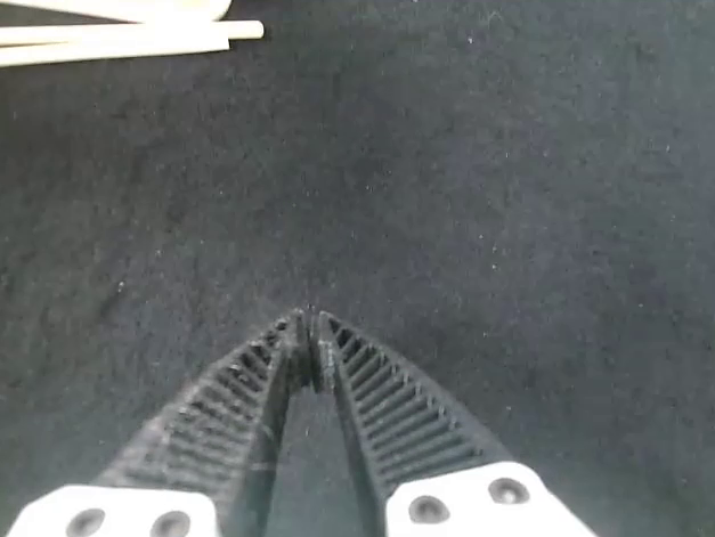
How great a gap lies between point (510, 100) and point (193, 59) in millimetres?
126

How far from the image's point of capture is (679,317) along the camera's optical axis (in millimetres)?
190

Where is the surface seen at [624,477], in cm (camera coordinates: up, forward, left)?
(-6.8, 17.2, -8.7)

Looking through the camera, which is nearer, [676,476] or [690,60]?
[676,476]

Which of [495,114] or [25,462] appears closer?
[25,462]

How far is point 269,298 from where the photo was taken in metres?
0.177

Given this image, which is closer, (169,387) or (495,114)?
(169,387)

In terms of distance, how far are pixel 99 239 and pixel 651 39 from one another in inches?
9.36

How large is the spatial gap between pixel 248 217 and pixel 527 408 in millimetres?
116

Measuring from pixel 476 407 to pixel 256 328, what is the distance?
0.256 ft

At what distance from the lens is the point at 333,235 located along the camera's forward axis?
0.186 m

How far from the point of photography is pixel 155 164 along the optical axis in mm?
186

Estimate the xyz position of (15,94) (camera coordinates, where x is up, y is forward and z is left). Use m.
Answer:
(0.064, 0.187, 0.126)

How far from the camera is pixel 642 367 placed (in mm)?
183

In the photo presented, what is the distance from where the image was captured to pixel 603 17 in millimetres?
225

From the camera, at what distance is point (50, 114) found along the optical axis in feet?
0.613

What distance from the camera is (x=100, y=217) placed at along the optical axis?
0.178 m
